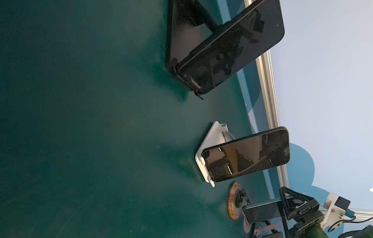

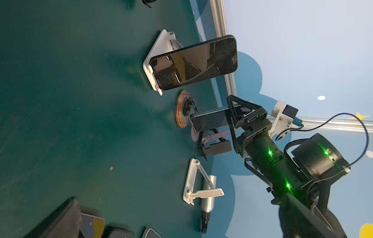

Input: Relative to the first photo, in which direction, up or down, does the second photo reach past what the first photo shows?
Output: Down
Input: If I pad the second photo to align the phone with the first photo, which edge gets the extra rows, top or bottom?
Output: Top
